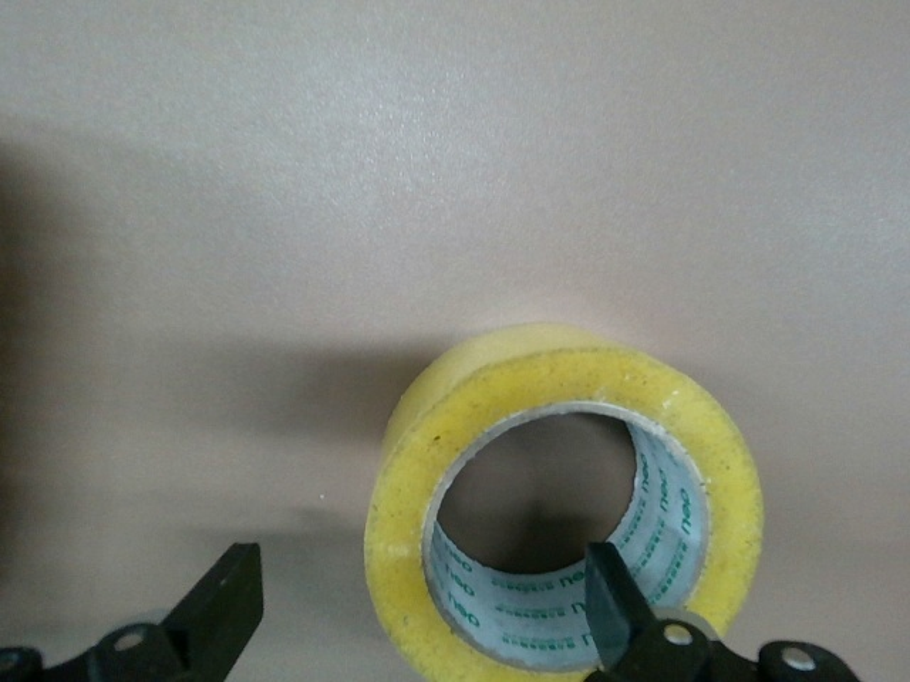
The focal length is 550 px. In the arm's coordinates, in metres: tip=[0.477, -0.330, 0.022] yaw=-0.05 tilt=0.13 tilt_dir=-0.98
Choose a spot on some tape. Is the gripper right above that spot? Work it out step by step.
Tape: at (462, 618)
Going straight down, the gripper lands at: (424, 555)
Offset right in the image ≈ 0.009 m
Offset up in the image ≈ -0.010 m
Image right, in the arm's axes = (cos(yaw), sin(yaw)) = (cos(-0.05), sin(-0.05)) = (0.999, -0.050)
Image up, in the arm's axes = (-sin(yaw), cos(yaw)) = (0.050, 0.999)
Move = offset right × image right + offset up × image up = 0.009 × (0.999, -0.050) + (-0.010) × (0.050, 0.999) = (0.008, -0.010) m
Goal = tip + move = (0.477, -0.330) + (0.008, -0.010) = (0.485, -0.340) m
Length of the move = √(0.008² + (-0.010)²) = 0.013 m
Lined up (within 0.02 m)? 0.013 < 0.02, so yes
